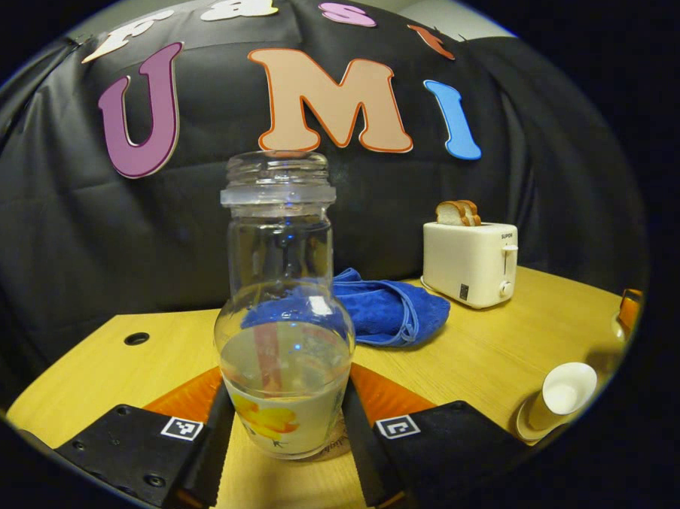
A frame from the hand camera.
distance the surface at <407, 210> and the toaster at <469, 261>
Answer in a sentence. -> Going straight from the surface at <407, 210> to the toaster at <469, 261> covers 19.5 cm.
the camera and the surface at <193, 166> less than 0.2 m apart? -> No.
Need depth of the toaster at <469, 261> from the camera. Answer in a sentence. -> The range from the camera to the toaster at <469, 261> is 38.3 cm.
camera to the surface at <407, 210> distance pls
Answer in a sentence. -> The estimated depth of the surface at <407, 210> from the camera is 51.6 cm.
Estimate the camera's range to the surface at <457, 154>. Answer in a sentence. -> The surface at <457, 154> appears at a camera distance of 52.7 cm.
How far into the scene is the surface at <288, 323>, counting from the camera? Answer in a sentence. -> The surface at <288, 323> is at a depth of 7.8 cm.
